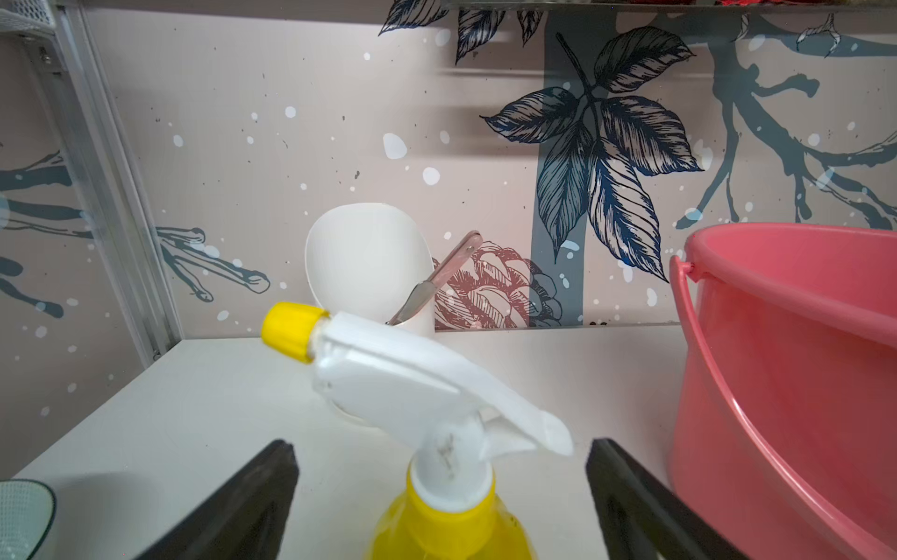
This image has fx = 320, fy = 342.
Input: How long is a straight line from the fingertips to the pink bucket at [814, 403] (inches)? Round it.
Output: 7 in
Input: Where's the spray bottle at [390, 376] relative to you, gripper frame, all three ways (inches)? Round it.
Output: left 1 in, up 1 in, forward 0 in
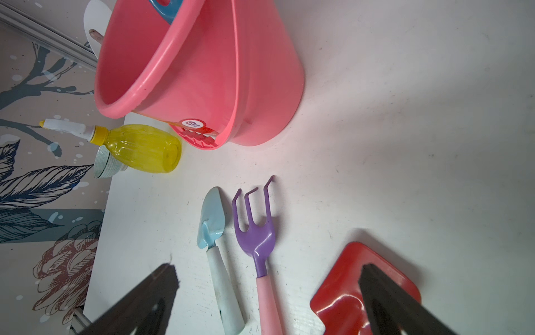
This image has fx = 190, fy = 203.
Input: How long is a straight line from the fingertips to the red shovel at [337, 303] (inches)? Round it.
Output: 5 in
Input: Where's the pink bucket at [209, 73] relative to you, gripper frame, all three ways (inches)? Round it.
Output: left 2 in, up 3 in, forward 4 in
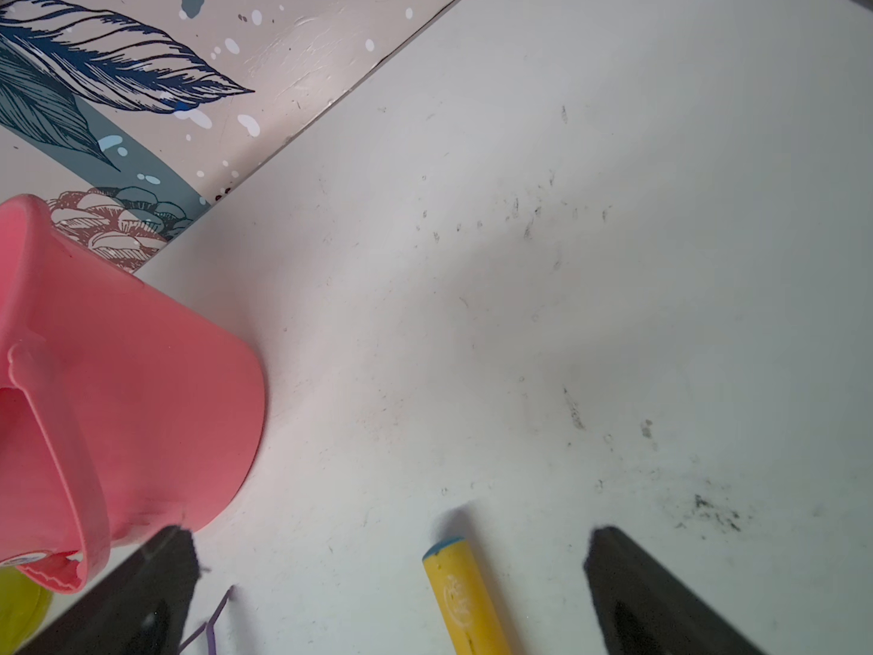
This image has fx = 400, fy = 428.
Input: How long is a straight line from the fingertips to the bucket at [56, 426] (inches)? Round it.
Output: 7 in
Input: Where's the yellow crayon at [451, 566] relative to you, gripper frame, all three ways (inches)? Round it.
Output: right 1 in, down 4 in, forward 3 in
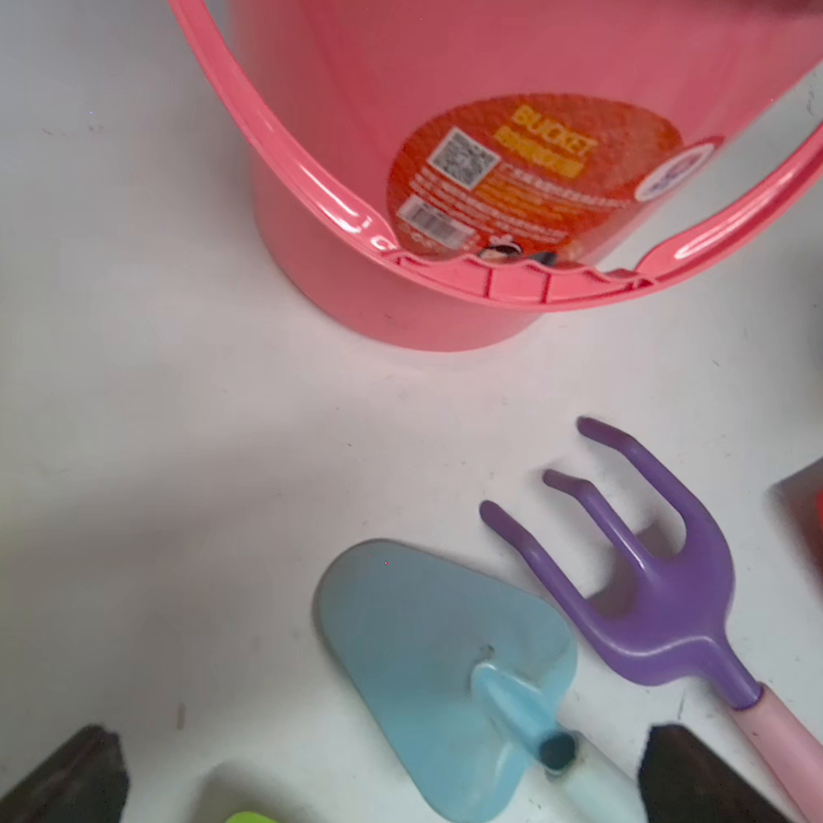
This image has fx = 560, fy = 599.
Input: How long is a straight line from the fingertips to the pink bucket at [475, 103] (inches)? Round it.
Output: 5 in
